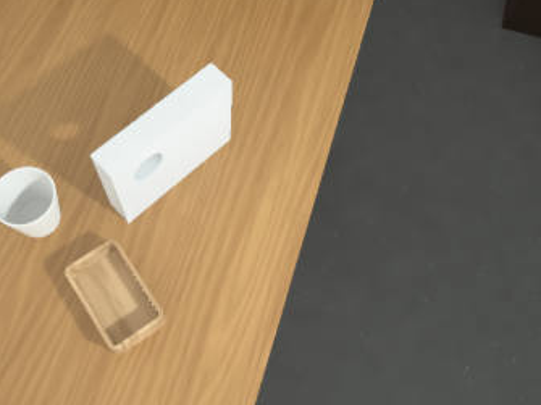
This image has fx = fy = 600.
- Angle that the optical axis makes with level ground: 67 deg
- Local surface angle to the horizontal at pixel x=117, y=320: 0 deg
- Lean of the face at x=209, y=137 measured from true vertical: 0 deg
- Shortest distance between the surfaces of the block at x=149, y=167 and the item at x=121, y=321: 39 millimeters
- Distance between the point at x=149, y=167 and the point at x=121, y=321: 206 millimeters
